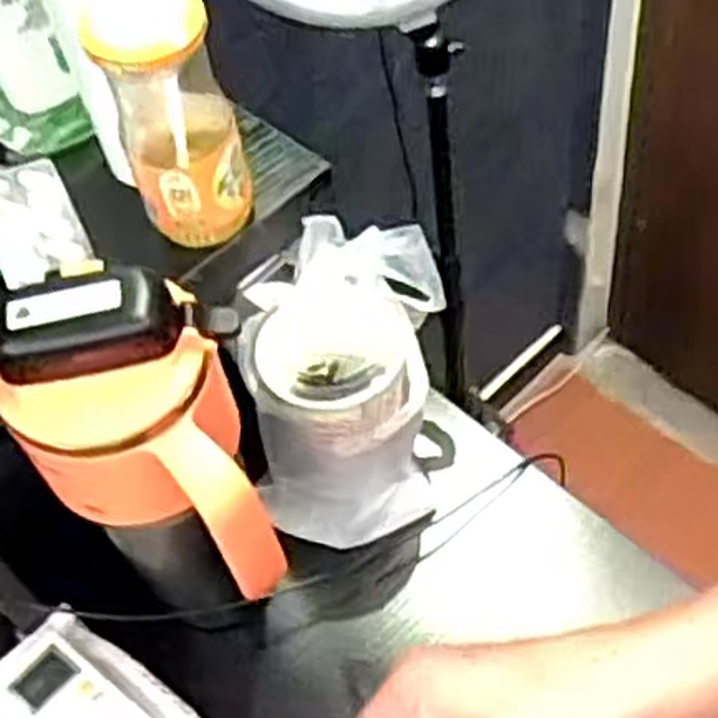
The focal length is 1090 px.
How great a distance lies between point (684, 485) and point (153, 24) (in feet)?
4.941

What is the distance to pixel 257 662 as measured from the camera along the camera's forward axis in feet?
2.180

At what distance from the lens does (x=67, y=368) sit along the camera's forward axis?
0.488m

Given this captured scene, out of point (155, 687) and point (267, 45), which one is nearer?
point (155, 687)

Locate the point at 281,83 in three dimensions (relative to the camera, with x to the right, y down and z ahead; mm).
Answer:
(-61, -223, 931)

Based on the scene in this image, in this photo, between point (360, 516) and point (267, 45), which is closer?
point (360, 516)

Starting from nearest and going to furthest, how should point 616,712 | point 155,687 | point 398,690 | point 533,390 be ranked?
1. point 616,712
2. point 398,690
3. point 155,687
4. point 533,390

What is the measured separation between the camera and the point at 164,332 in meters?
0.488

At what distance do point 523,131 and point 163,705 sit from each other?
991 mm

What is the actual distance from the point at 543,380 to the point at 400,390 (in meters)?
1.181

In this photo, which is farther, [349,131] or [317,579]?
[349,131]

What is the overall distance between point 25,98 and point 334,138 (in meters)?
0.368

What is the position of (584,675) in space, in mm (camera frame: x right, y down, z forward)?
(77, 108, 355)

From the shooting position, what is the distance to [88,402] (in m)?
0.505

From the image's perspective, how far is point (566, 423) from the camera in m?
1.826

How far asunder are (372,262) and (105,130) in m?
0.168

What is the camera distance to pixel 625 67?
141.0 cm

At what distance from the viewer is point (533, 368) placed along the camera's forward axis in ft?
5.992

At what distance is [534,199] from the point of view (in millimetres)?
1543

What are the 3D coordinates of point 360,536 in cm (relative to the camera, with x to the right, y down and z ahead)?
(0.2, 11.7, 70.1)

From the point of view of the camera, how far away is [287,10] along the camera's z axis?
33.65 inches

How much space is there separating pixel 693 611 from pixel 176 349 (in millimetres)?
255

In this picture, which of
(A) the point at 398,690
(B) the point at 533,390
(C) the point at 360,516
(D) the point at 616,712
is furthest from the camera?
(B) the point at 533,390
